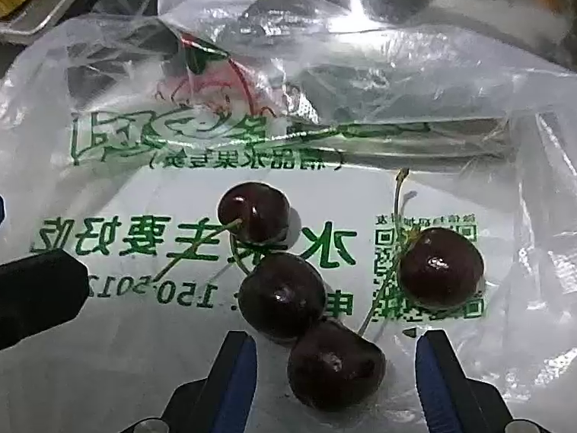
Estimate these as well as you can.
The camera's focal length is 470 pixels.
The estimated depth of the cherry @ (335, 368) from the camera is 12.5cm.
The cherry @ (335, 368) is approximately 2.6cm in width.
